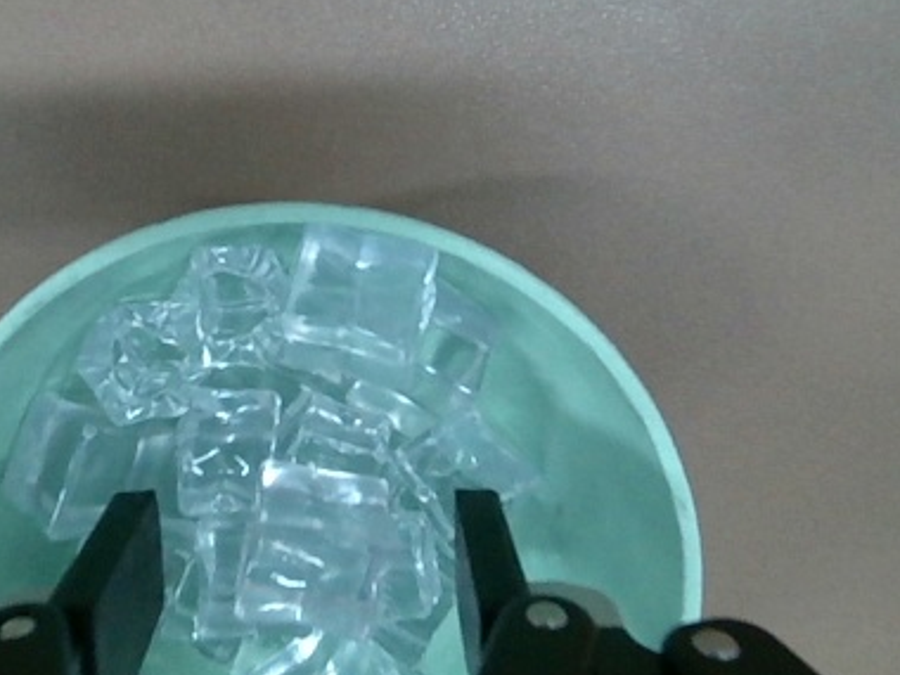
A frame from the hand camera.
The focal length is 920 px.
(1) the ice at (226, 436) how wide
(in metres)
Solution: About 0.019m across.
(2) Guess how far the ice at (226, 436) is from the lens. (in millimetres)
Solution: About 187mm.
